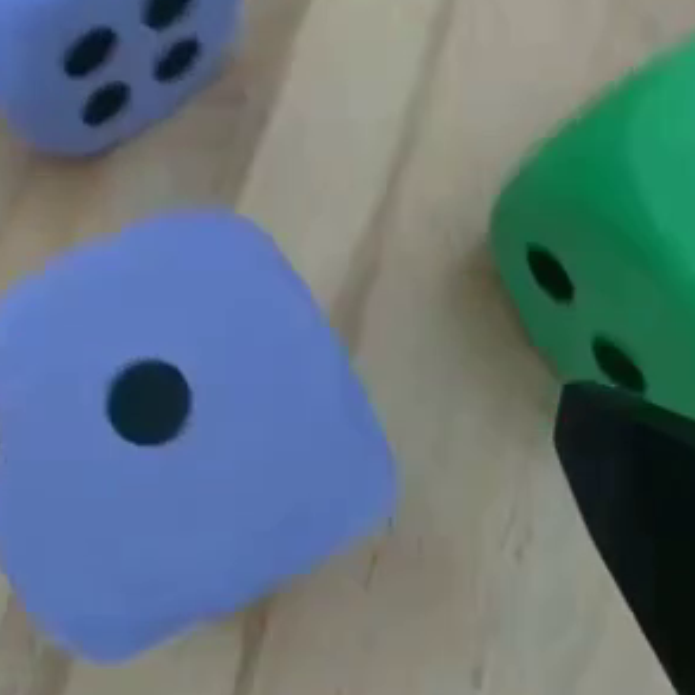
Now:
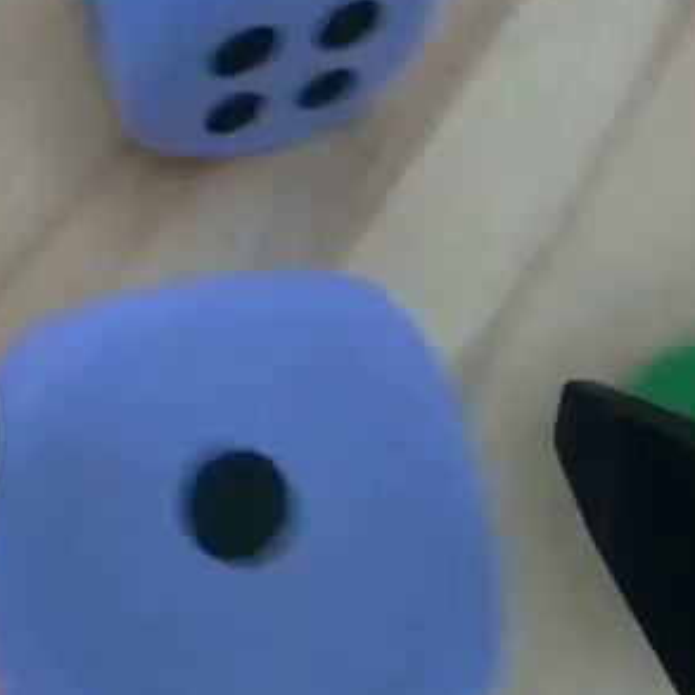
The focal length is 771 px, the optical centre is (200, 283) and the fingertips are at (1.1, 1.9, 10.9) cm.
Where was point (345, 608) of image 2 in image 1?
[244, 453]
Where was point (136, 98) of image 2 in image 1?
[18, 116]
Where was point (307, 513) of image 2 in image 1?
[201, 396]
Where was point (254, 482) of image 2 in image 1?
[159, 382]
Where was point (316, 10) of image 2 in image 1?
[137, 1]
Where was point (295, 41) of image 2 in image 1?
[129, 30]
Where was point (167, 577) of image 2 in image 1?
[110, 466]
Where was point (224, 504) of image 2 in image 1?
[139, 403]
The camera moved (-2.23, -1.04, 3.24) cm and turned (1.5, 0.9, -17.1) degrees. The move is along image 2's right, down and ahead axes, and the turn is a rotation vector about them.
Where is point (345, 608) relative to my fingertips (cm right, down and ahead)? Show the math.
Same point in image 1: (244, 453)
Lens distortion: small
Corrected for the turn = (244, 453) rotated by (-1.5, -0.9, 17.1) degrees = (177, 478)
Parallax in x = 177 − 345 = -168 px
Pixels from centre = 177 − 200 = -23 px
Depth = (focal length × move right − pixels from centre × move ahead) / parallax = (771 × (-2.23) − (-23) × 3.24) / (-168) = (-1719.33 − (-74.52)) / (-168) = -1644.81 / (-168) = 9.8 cm
Right of the camera = (x − centre x) × depth / focal length = (345 − 200) × 9.8 / 771 = 1.8 cm
Down from the camera = (y − centre y) × depth / focal length = (608 − 283) × 9.8 / 771 = 4.1 cm
From the fingertips = (right, down, depth) − fingertips = (1.8, 4.1, 9.8) − (1.1, 1.9, 10.9) = (0.7, 2.2, -1.1) cm
Between the fingers? maybe
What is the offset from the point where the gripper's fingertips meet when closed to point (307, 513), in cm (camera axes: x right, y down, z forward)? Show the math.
Same point in image 1: (201, 396)
Lens distortion: small
Corrected for the turn = (201, 396) rotated by (-1.5, -0.9, 17.1) degrees = (153, 410)
Parallax in x = 153 − 307 = -154 px
Pixels from centre = 153 − 200 = -47 px
Depth = (focal length × move right − pixels from centre × move ahead) / parallax = (771 × (-2.23) − (-47) × 3.24) / (-154) = (-1719.33 − (-152.28)) / (-154) = -1567.05 / (-154) = 10.2 cm
Right of the camera = (x − centre x) × depth / focal length = (307 − 200) × 10.2 / 771 = 1.4 cm
Down from the camera = (y − centre y) × depth / focal length = (513 − 283) × 10.2 / 771 = 3.0 cm
From the fingertips = (right, down, depth) − fingertips = (1.4, 3.0, 10.2) − (1.1, 1.9, 10.9) = (0.3, 1.1, -0.7) cm
Between the fingers? yes
